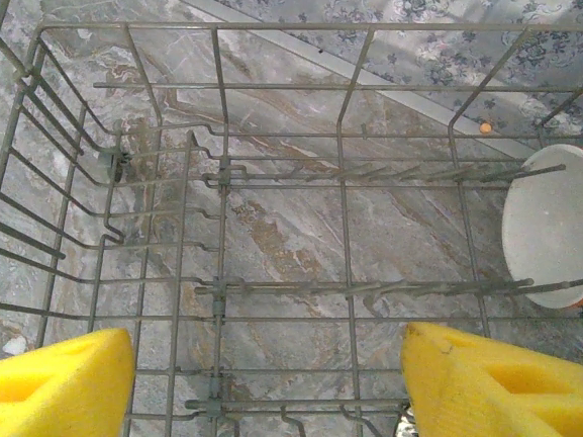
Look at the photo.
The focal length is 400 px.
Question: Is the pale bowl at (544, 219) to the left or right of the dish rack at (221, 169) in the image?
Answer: Right.

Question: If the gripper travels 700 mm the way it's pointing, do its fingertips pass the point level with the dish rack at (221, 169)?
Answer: Yep.

